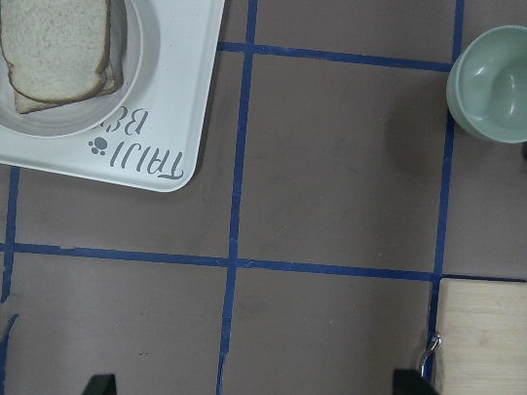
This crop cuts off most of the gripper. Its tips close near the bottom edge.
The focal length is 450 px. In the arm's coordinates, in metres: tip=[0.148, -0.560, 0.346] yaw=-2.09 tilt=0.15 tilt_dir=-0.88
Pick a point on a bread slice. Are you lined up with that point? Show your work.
Bread slice: at (55, 25)
Going straight down, the gripper lands at: (214, 280)
Gap right in the picture ≈ -0.154 m
Gap up in the picture ≈ 0.259 m
Picture right, in the arm's axes = (cos(yaw), sin(yaw)) = (cos(-2.09), sin(-2.09)) = (-0.496, -0.868)
Picture up, in the arm's axes = (-sin(yaw), cos(yaw)) = (0.868, -0.496)
Move = gap right × picture right + gap up × picture up = -0.154 × (-0.496, -0.868) + 0.259 × (0.868, -0.496) = (0.301, 0.005) m
Target = tip + move = (0.148, -0.560) + (0.301, 0.005) = (0.449, -0.555) m
Distance to move = √(0.301² + 0.005²) = 0.301 m
Lined up (within 0.02 m)? 0.301 ≥ 0.02, so no
